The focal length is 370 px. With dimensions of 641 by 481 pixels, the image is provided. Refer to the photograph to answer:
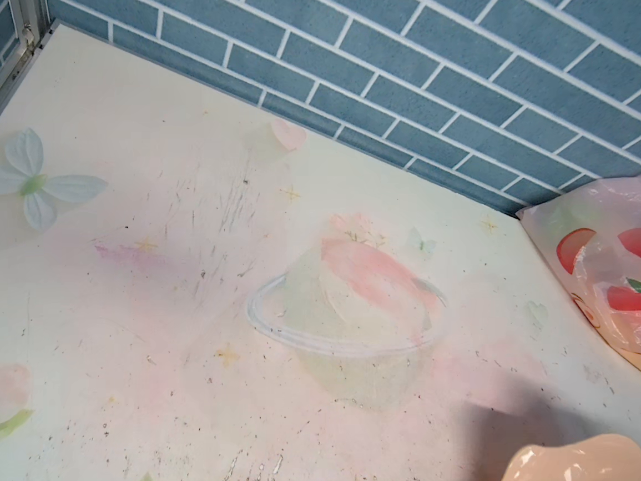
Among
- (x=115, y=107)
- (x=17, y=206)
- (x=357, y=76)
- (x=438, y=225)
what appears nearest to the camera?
(x=17, y=206)

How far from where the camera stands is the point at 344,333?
43.0cm

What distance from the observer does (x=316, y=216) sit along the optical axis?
0.494 meters

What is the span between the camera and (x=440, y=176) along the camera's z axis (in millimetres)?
664

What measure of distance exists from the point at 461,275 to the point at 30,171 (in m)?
0.552

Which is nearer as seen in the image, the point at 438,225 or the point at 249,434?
the point at 249,434

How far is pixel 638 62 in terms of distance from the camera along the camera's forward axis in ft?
1.731

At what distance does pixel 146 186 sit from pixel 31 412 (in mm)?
238

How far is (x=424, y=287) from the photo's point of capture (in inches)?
20.69

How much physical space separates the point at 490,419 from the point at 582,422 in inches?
6.47

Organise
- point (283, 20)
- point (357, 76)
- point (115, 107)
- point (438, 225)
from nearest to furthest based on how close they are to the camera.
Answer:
point (115, 107) < point (283, 20) < point (357, 76) < point (438, 225)

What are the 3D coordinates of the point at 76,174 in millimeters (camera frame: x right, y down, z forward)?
(-261, -67, 363)

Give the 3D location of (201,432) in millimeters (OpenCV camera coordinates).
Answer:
(-107, 162, 306)

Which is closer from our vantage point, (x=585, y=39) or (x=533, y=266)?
(x=585, y=39)

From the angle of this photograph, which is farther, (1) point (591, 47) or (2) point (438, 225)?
(2) point (438, 225)

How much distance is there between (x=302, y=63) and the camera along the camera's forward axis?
20.49 inches

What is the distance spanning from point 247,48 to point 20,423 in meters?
0.471

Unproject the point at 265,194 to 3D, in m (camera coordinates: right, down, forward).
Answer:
(-0.074, -0.051, 0.471)

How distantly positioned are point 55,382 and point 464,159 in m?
0.605

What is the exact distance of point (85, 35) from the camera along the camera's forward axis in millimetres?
452

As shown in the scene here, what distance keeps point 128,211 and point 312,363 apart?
9.79 inches

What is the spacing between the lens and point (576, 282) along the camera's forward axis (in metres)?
0.611

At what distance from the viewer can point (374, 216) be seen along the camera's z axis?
1.786ft
